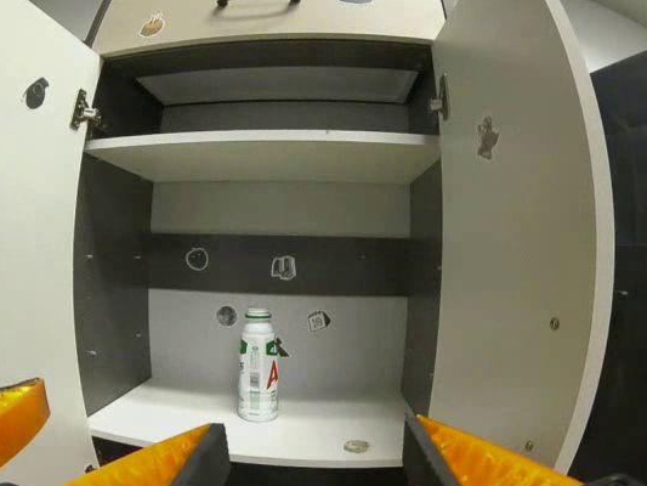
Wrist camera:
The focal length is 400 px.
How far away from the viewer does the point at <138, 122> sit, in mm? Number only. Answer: 600
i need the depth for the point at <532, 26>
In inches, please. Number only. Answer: 8.1
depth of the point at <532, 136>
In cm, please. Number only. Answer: 23.7
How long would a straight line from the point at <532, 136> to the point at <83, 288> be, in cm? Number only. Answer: 55.7
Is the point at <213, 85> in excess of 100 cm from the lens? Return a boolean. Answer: False
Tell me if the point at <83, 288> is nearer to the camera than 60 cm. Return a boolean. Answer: True
